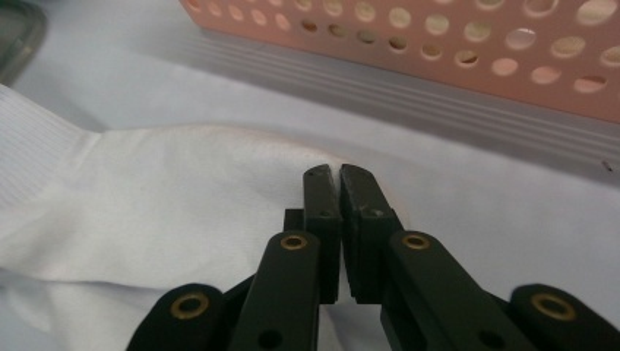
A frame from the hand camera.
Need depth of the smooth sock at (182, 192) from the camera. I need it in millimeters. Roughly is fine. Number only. 154
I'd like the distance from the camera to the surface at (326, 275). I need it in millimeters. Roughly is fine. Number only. 78
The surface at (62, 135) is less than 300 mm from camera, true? Yes.
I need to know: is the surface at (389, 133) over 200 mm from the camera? No.
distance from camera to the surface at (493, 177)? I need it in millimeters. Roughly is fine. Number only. 139
